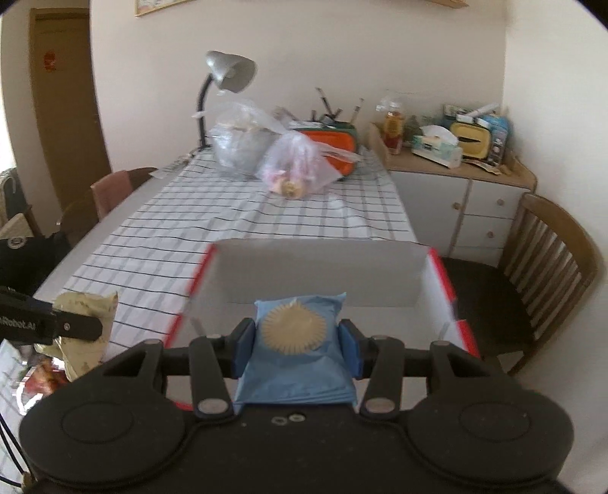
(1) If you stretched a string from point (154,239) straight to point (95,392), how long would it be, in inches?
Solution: roughly 22.5 inches
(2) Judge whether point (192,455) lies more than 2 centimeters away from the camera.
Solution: yes
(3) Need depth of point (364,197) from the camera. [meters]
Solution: roughly 0.673 meters
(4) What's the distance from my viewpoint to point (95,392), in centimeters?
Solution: roughly 5.1 centimeters
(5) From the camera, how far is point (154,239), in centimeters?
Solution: roughly 55.4 centimeters
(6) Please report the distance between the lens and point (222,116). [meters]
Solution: roughly 0.753 meters
